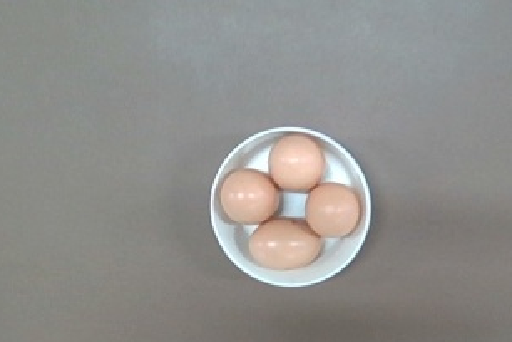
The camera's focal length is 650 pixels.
**Question:** Width of the egg at (x=298, y=161) please.
**Answer:** Roughly 39 mm.

**Question:** Estimate the distance between the camera and the egg at (x=298, y=161).
**Answer:** Roughly 466 mm.

